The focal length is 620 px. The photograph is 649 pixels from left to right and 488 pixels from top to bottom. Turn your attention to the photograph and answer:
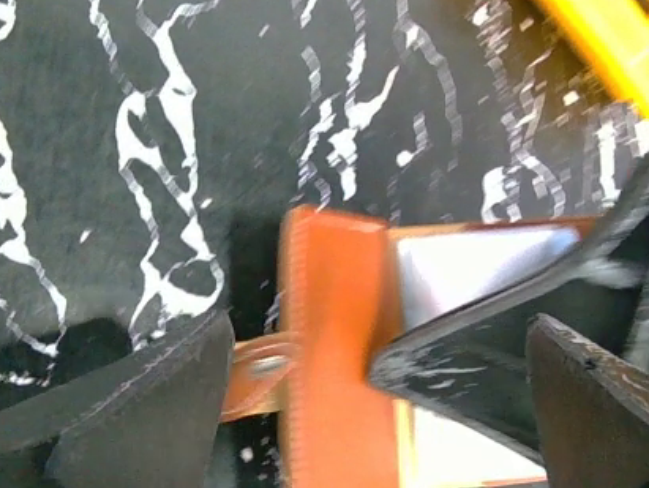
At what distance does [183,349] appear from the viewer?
0.12 meters

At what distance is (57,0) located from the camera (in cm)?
19.1

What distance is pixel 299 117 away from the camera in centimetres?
23.3

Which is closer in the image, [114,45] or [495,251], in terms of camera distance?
[114,45]

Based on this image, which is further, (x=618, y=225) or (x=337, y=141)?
(x=337, y=141)

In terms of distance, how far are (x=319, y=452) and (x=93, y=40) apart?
0.471 feet

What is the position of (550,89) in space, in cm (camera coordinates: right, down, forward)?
(12.3, -8.4, 32.4)

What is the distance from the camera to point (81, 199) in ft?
0.61

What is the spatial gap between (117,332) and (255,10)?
0.12 m

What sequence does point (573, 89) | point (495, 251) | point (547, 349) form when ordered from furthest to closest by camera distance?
point (573, 89)
point (495, 251)
point (547, 349)

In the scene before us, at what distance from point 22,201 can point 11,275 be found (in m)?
0.02

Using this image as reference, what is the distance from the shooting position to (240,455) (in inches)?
7.97

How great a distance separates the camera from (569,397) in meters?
0.11

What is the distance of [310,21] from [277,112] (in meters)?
0.04

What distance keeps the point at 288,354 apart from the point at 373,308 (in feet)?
0.15

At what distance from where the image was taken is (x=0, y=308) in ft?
0.56

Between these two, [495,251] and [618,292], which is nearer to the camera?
[618,292]

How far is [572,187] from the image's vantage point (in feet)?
1.06

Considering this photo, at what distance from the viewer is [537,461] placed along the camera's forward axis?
0.599 feet

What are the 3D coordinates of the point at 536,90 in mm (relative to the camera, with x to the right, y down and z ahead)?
(112, -81, 316)

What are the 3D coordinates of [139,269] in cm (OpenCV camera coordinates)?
(-5.6, 0.8, 19.3)

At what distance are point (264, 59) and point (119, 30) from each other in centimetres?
5.1

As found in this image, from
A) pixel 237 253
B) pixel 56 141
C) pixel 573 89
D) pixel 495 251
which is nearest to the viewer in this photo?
pixel 56 141
